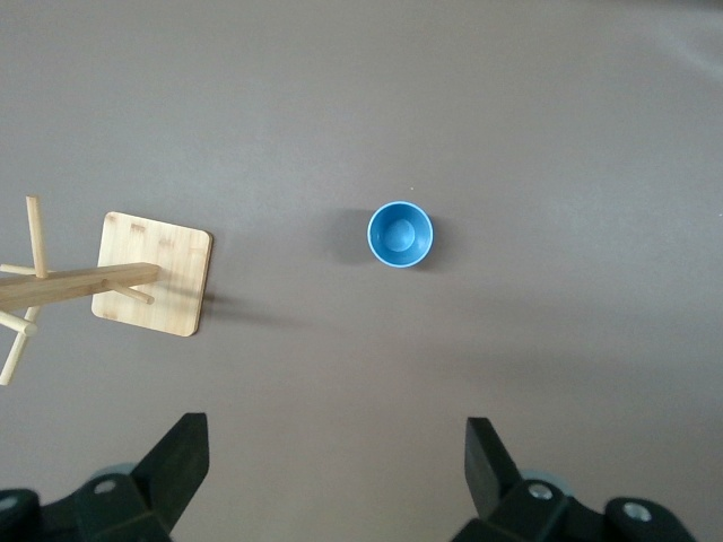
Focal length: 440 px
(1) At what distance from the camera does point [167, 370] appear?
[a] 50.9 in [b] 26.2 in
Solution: [b]
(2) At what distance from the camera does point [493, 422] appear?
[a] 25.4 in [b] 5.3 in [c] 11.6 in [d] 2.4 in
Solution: [a]
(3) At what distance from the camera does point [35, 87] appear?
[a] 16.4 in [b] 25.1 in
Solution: [b]
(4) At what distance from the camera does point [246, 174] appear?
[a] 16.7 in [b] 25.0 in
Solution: [b]
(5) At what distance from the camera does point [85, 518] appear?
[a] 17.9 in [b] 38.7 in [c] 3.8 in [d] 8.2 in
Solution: [c]
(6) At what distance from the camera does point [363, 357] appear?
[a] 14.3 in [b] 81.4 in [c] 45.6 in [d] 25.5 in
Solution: [d]
